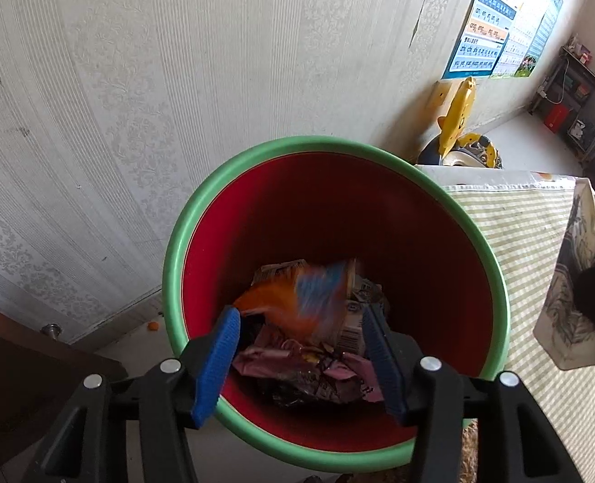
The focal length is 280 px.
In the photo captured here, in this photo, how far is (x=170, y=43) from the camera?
0.680ft

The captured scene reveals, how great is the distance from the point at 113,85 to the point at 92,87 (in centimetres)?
2.4

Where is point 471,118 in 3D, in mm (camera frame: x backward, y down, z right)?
(-892, -498, 700)

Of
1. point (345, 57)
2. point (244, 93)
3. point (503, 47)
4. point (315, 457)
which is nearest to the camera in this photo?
point (315, 457)

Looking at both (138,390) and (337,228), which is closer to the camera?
(138,390)

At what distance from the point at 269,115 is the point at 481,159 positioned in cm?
74.8

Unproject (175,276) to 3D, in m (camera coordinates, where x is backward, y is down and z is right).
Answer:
(-0.158, 0.021, -0.074)

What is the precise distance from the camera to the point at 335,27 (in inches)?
11.71

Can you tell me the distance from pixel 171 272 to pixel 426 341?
223 millimetres

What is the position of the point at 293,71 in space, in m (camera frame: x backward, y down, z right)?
(-0.329, -0.230, -0.006)

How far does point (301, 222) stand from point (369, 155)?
0.10 m

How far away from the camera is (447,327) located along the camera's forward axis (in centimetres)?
20.8

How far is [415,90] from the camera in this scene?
53.0 centimetres

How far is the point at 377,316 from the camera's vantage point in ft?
0.34

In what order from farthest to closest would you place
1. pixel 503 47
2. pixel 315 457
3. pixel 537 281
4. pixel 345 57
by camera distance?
1. pixel 503 47
2. pixel 345 57
3. pixel 537 281
4. pixel 315 457

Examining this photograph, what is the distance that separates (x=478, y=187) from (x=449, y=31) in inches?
17.03

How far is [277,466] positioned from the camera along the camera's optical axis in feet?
1.56

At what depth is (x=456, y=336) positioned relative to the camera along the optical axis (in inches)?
7.53

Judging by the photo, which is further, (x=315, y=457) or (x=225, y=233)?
(x=225, y=233)

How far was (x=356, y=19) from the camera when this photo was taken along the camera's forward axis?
0.977 feet

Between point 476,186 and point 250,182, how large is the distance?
0.791 feet

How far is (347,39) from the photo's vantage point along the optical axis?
0.33 meters
